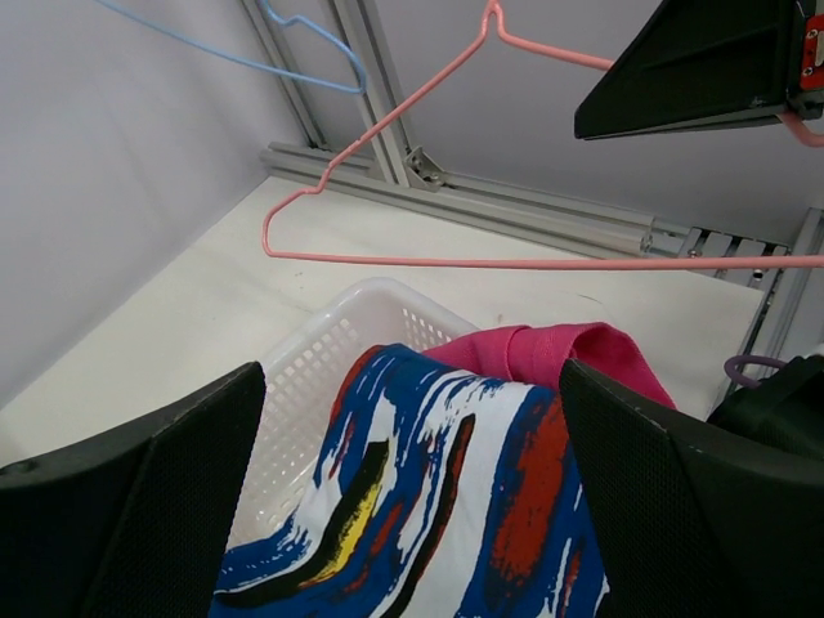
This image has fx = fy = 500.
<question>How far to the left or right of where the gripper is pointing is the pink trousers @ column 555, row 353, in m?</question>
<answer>Right: 0.082 m.</answer>
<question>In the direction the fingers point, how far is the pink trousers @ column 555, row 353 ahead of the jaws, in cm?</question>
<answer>8.5 cm.</answer>
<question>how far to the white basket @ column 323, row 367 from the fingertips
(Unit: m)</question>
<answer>0.310 m.</answer>
